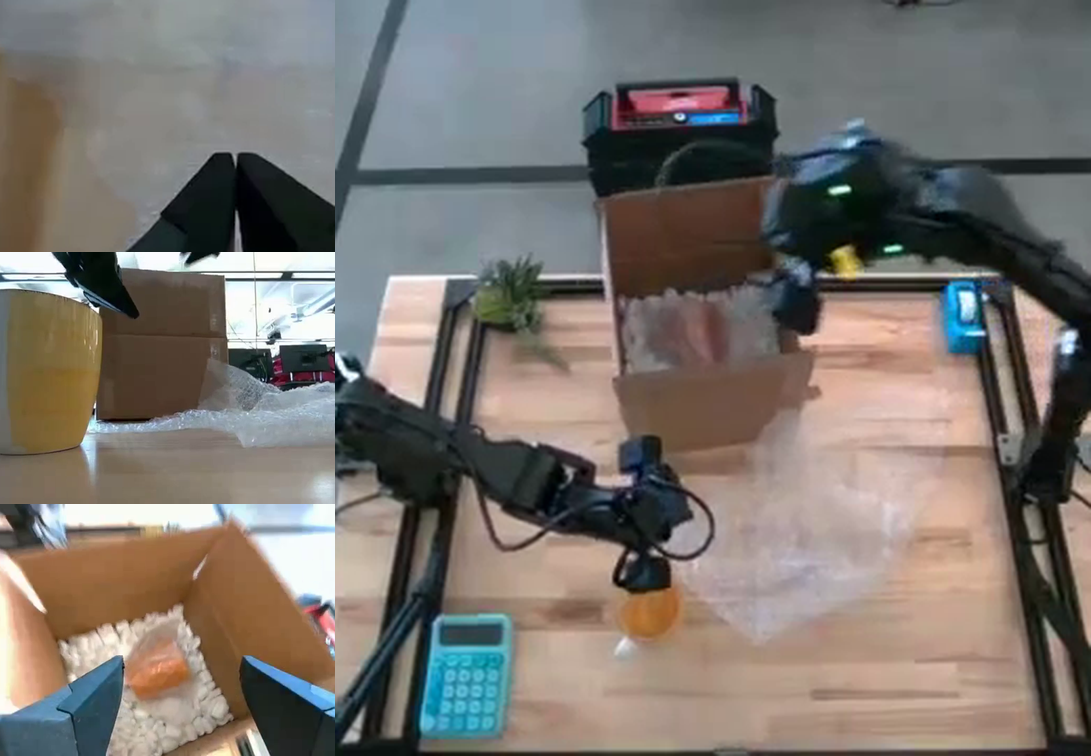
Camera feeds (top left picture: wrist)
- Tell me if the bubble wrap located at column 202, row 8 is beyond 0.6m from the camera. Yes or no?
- No.
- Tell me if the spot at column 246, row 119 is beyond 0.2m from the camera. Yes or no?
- Yes.
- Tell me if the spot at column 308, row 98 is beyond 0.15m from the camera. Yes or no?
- Yes.
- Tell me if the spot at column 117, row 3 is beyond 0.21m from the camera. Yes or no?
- Yes.
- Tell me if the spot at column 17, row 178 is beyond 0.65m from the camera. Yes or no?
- No.
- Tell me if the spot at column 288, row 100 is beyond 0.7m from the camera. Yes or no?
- No.
